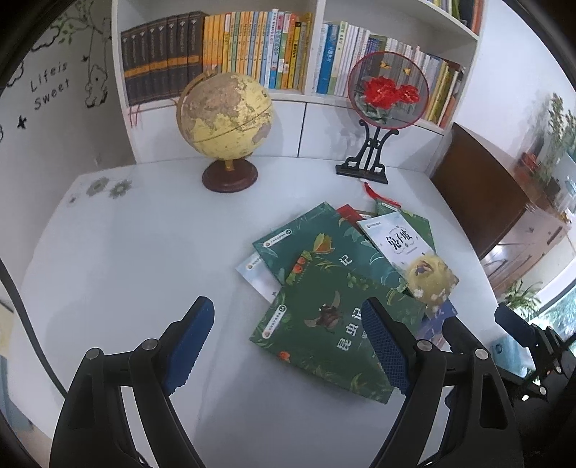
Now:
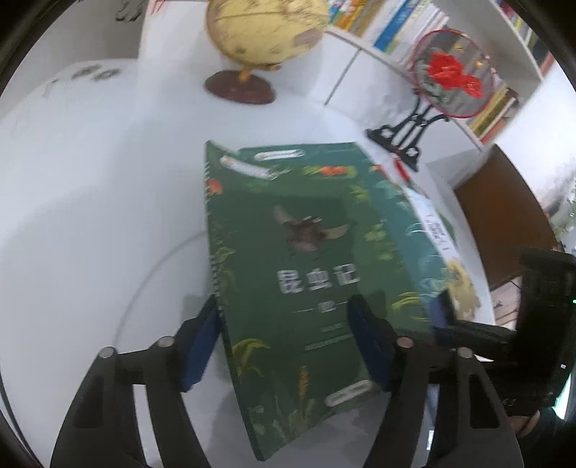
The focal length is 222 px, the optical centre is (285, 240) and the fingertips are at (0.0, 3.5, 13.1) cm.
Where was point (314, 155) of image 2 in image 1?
[298, 229]
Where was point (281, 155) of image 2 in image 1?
[278, 238]
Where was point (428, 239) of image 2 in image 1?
[386, 260]
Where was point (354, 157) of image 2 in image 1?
[325, 217]
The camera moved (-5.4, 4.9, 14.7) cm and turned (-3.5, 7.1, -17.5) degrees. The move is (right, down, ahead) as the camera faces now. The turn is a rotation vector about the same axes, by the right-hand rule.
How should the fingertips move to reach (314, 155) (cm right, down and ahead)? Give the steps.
Same point in image 1: (298, 229)
Lens distortion: small
With the camera's turn undone = (298, 229) rotated by (3.5, -7.1, 17.5) degrees = (276, 216)
Shift in y = 216 - 155 = 61 px
Pixels from centre = 216 - 240 = -24 px
Depth = (focal length · move down - pixels from centre · move ahead) / shift = (222 · 4.9 - (-24) · 14.7) / 61 = (1087.8 - (-352.8)) / 61 = 1440.6 / 61 = 23.6 cm
Right of the camera ≈ 3.3 cm
Down from the camera ≈ -9.5 cm
From the fingertips = (right, down, depth) - fingertips = (3.3, -9.5, 23.6) - (0.0, 3.5, 13.1) = (3.3, -13.0, 10.5) cm
Between the fingers? no
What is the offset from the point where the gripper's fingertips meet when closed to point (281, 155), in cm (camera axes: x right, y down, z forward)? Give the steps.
Same point in image 1: (278, 238)
Lens distortion: too large to triangulate
Depth by eye ≈ 22.4 cm
Right of the camera ≈ -0.4 cm
Down from the camera ≈ -9.0 cm
From the fingertips = (right, down, depth) - fingertips = (-0.4, -9.0, 22.4) - (0.0, 3.5, 13.1) = (-0.4, -12.5, 9.3) cm
Between the fingers? no
